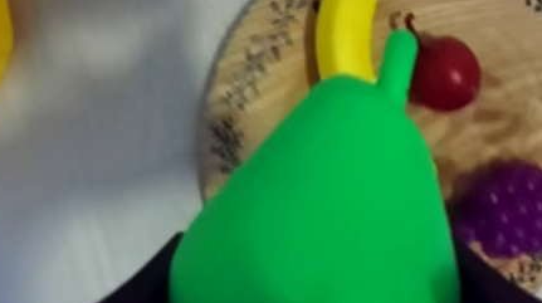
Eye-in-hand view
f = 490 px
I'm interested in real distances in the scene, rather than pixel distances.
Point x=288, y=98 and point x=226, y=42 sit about 58 millimeters from each other.
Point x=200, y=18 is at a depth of 326 millimeters.
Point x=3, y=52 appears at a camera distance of 280 millimeters.
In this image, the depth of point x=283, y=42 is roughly 326 millimeters.
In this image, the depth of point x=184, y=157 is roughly 338 millimeters.
